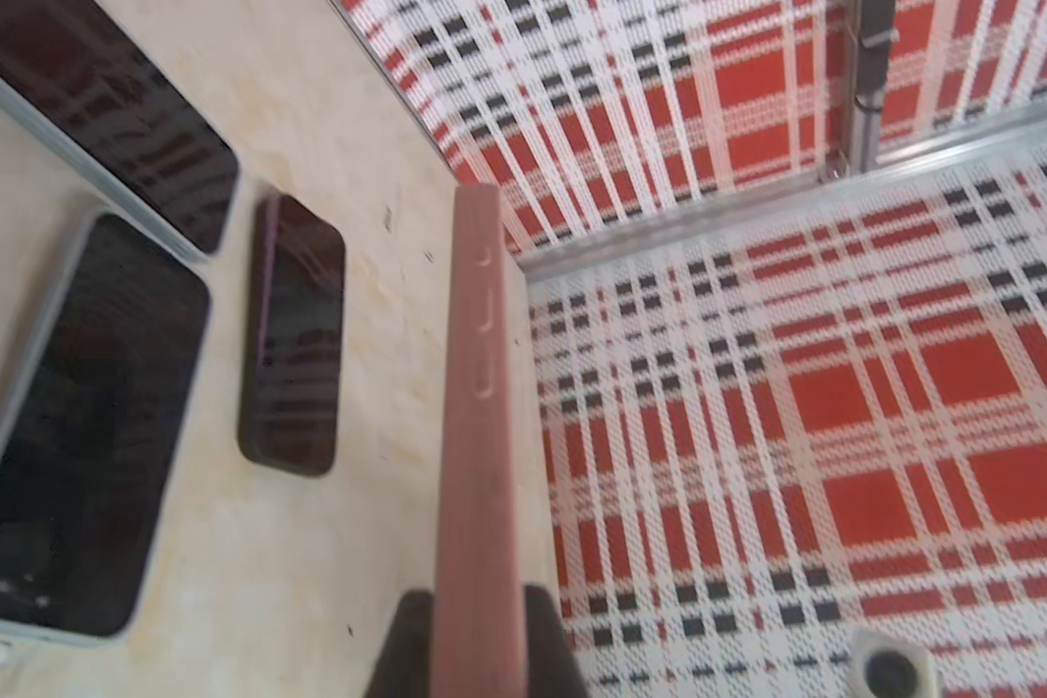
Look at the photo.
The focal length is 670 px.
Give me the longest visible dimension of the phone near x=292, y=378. 14.6 centimeters
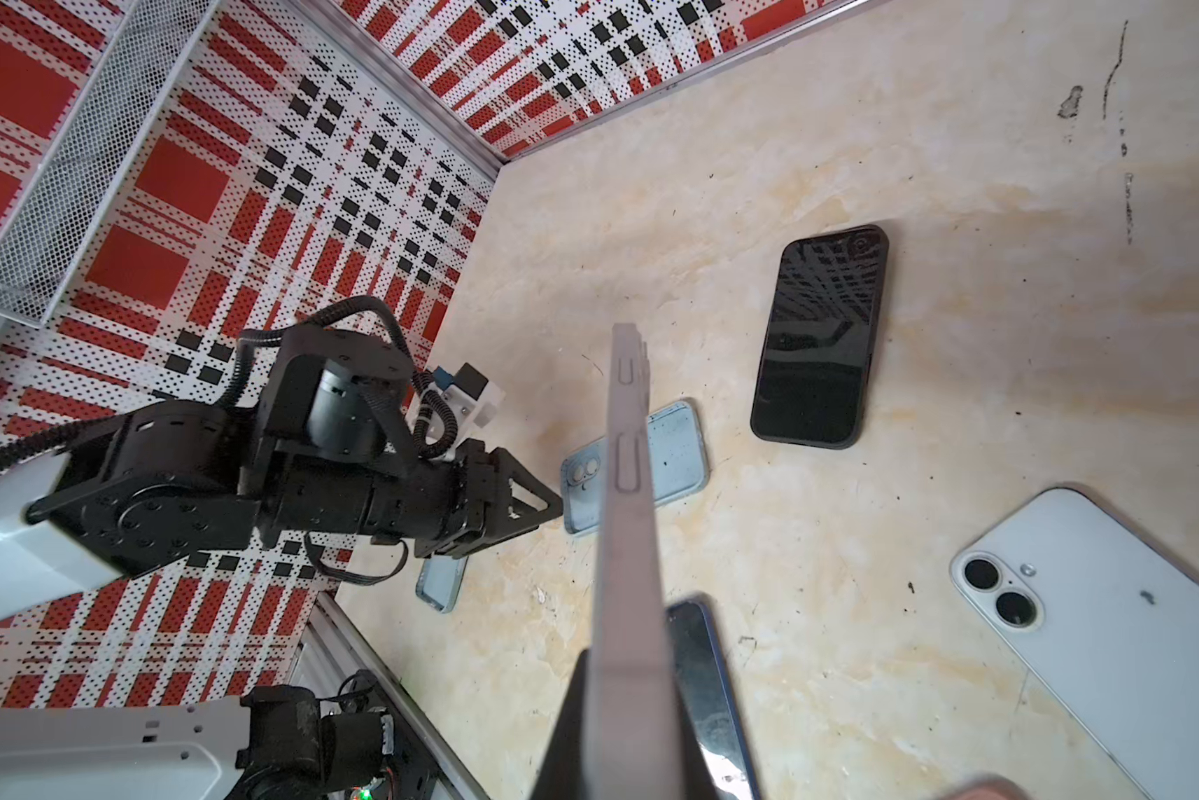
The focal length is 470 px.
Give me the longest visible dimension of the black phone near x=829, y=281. 14.7 centimeters
